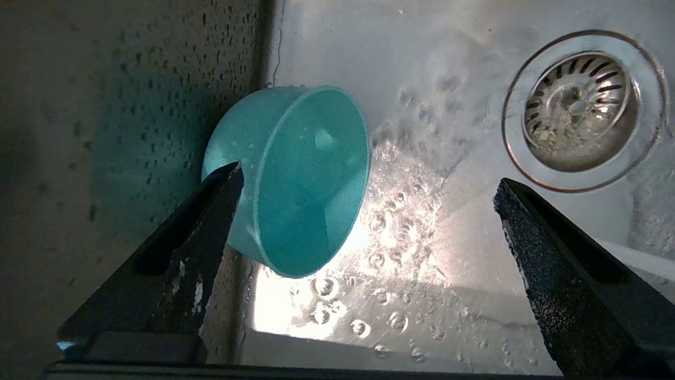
What is the depth value of point (521, 113)? Reply in plain English.

The image puts point (521, 113) at a depth of 260 mm.

Which is the closer of the two, point (173, 31) or point (388, 245)? Reply in plain English.

Looking at point (173, 31) and point (388, 245), what sits nearer the lens is point (173, 31).

Of point (235, 29) and point (76, 168), which one is farther from the camera? Reply in plain English.

Of point (76, 168) and point (235, 29), the more distant from the viewpoint is point (235, 29).

Point (173, 31) and point (388, 245): distance? Reply in plain English.

Point (173, 31) and point (388, 245) are 204 mm apart.

Could you work out the distance between point (76, 168) and point (521, 113)? Reply in plain English.

The distance from point (76, 168) to point (521, 113) is 275 mm.

Please compare point (32, 17) and point (646, 184) and say which is nearer to the camera. Reply in plain English.

Comparing how far point (32, 17) and point (646, 184) are from the camera, the nearer is point (32, 17).

